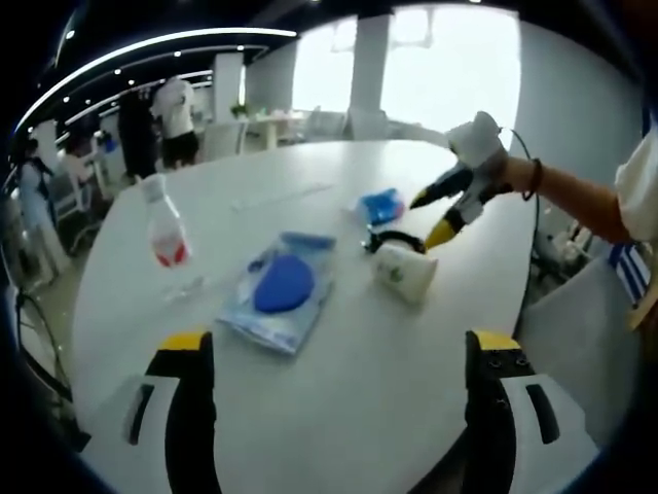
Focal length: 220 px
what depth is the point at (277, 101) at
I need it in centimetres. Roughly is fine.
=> Approximately 410 centimetres.
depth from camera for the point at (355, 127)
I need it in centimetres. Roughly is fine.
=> Approximately 140 centimetres.
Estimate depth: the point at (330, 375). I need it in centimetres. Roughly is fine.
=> Approximately 20 centimetres.
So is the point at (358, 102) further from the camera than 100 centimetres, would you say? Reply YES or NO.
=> YES.
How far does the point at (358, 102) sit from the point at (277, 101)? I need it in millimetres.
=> Approximately 2449 millimetres.
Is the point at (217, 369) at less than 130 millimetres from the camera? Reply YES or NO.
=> NO.
